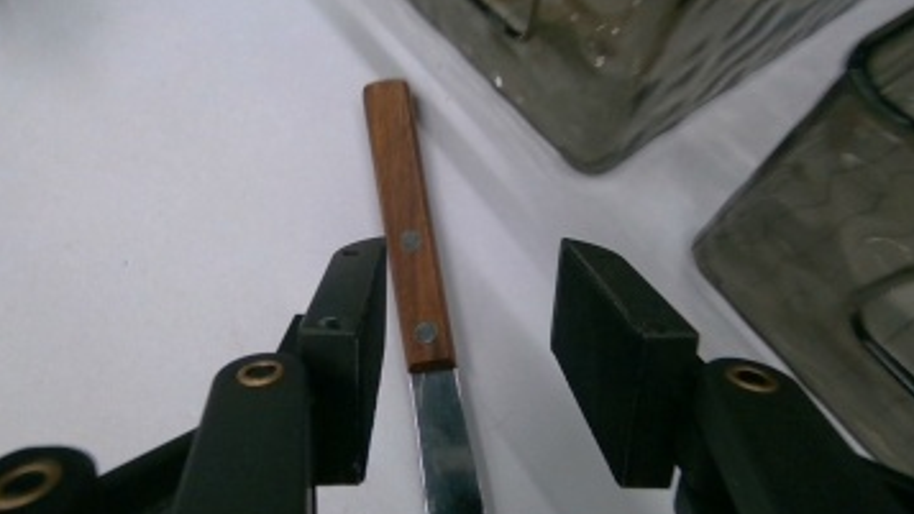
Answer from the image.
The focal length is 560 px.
**What's the grasp width for the handle near (387,103)? [m]**
approximately 0.014 m

**Pick the nearer of the wood-handled knife and the handle near (387,103).**
the wood-handled knife

